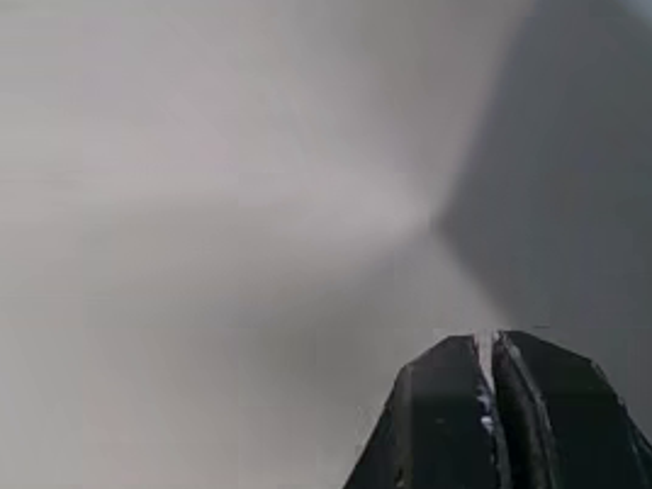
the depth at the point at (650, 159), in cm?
10 centimeters.
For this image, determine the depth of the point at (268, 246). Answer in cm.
13 centimeters.
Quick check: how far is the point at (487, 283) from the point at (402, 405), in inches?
2 inches.
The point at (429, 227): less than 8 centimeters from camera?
No.
